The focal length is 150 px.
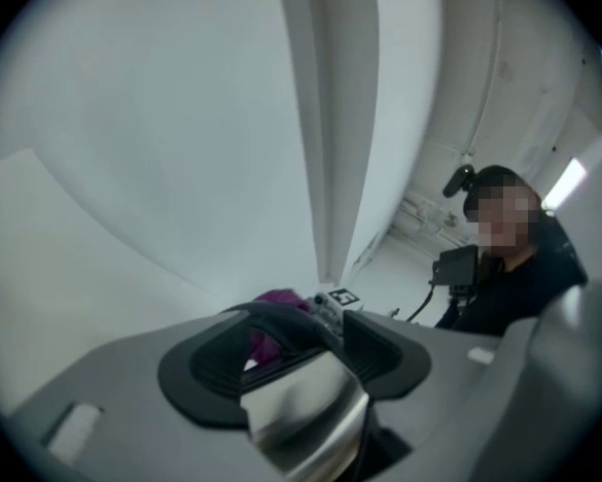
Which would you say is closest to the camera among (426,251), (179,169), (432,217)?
(179,169)

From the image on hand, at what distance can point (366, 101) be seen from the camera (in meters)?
0.278

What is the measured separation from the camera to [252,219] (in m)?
0.436

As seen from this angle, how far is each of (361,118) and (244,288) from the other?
715 mm

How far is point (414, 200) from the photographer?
1.508m

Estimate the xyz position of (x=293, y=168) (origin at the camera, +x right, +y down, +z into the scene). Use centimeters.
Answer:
(-2.0, -21.2, 42.4)

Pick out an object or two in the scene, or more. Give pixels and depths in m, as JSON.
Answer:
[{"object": "white column", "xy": [332, 123], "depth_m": 0.390}]

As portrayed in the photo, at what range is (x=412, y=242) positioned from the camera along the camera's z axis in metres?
1.892

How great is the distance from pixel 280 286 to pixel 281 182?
587 millimetres

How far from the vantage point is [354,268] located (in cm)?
152.5

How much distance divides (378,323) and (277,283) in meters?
0.757

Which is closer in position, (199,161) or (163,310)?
(199,161)

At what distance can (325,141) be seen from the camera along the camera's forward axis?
432 millimetres

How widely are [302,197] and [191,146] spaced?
1.190 ft

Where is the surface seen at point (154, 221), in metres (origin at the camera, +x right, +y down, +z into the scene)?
(-0.327, -0.042, 0.265)

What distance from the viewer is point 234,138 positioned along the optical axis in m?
0.272

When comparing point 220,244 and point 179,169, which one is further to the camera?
point 220,244

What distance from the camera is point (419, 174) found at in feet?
4.317
